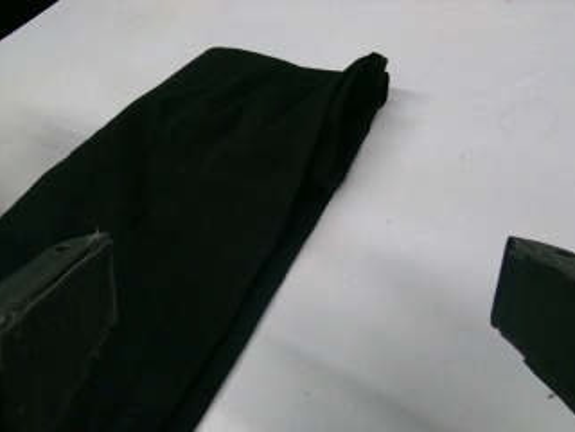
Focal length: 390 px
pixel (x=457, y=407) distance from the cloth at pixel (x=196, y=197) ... 17.4 centimetres
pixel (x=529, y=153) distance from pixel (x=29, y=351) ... 24.1 centimetres
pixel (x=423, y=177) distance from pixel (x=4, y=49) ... 57.5 centimetres
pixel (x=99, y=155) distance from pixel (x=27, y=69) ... 26.0 centimetres
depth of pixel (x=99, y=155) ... 28.4 centimetres
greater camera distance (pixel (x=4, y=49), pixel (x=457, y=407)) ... Pixel (x=4, y=49)
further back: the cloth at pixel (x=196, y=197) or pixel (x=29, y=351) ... The cloth at pixel (x=196, y=197)
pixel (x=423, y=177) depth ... 22.4 centimetres
